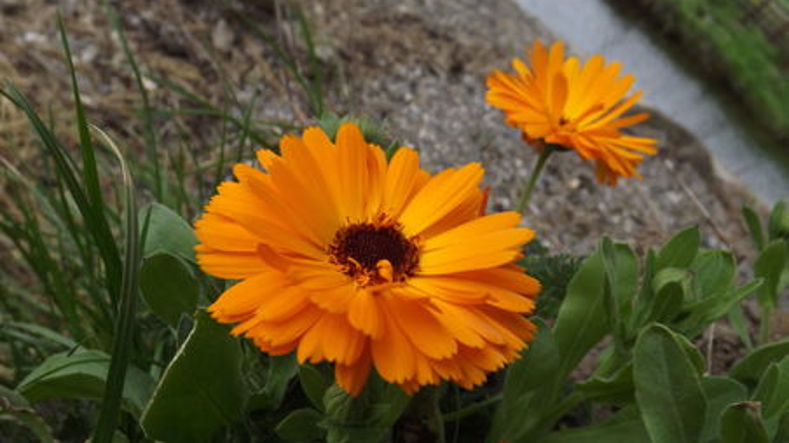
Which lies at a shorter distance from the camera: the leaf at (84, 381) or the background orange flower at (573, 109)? the leaf
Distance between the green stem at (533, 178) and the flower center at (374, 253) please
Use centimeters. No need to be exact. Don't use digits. eight centimetres
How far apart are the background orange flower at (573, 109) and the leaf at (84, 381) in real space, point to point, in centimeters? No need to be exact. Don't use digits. fifteen centimetres
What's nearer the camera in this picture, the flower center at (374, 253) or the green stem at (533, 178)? the flower center
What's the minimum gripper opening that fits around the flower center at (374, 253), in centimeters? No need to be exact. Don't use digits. two centimetres
